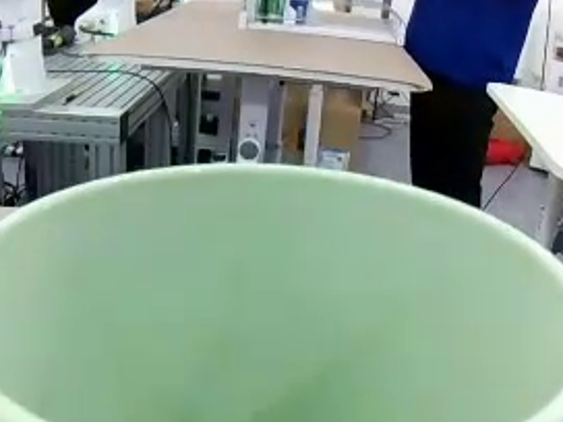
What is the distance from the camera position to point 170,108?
74.26 inches

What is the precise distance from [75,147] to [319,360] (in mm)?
1383

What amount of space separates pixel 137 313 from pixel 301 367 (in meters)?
0.03

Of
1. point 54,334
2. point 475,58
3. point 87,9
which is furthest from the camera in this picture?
point 87,9

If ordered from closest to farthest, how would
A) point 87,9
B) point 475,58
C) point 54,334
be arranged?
point 54,334 → point 475,58 → point 87,9

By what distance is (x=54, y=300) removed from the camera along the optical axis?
0.344 feet

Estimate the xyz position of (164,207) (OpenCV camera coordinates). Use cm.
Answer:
(-1.8, -0.1, 11.7)

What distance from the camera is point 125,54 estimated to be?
1.27 metres

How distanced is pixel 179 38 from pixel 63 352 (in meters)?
1.42

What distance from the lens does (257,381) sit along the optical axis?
0.13 meters

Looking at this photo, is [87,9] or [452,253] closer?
[452,253]

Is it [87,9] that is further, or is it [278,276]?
[87,9]

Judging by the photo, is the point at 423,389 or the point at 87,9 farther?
the point at 87,9

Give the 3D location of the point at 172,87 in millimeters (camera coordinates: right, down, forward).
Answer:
(-270, -315, 1859)

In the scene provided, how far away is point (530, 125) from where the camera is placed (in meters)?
1.04

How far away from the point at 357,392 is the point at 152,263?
1.62 inches

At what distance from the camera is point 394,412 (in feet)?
0.40

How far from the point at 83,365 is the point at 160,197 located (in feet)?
0.10

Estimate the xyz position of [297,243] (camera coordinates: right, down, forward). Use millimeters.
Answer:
(3, 5, 122)

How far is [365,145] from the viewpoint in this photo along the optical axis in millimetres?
3727

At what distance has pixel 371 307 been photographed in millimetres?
121

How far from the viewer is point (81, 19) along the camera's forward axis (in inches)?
85.33

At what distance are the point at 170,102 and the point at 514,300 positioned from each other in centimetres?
178.9
